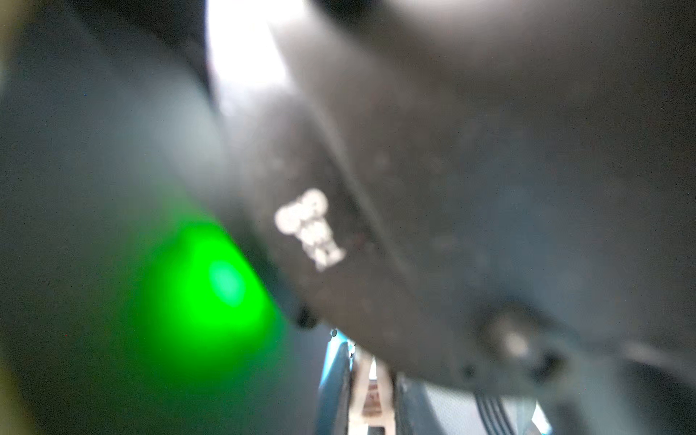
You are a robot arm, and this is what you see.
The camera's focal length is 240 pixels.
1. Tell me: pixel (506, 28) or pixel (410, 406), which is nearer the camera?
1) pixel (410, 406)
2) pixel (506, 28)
2)
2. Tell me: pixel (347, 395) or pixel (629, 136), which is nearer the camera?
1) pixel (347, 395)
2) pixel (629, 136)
2)
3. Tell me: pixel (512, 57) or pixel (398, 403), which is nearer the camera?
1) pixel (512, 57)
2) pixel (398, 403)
1)
